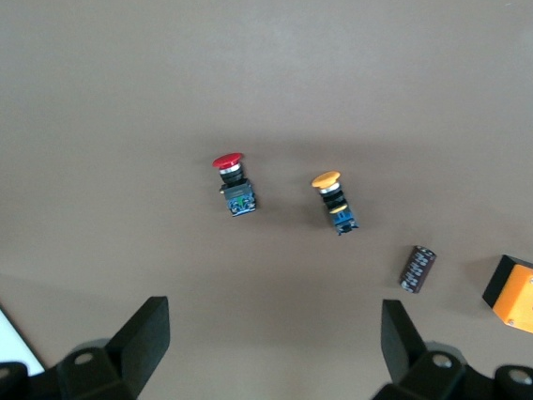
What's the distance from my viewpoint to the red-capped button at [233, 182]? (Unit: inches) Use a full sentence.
The camera sees the red-capped button at [233, 182] at a depth of 18.5 in.

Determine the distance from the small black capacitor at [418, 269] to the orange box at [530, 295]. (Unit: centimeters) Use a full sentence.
In the real scene, the small black capacitor at [418, 269] and the orange box at [530, 295] are separated by 14.5 cm, point to point.

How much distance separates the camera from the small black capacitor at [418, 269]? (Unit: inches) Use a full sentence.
In this image, the depth of the small black capacitor at [418, 269] is roughly 19.8 in.

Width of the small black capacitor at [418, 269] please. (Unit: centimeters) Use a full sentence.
Width-wise, the small black capacitor at [418, 269] comes in at 3.2 cm.

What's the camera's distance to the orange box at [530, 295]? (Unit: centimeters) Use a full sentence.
The orange box at [530, 295] lies at roughly 47.4 cm from the camera.

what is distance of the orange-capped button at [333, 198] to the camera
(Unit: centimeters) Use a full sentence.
The orange-capped button at [333, 198] lies at roughly 47.5 cm from the camera.

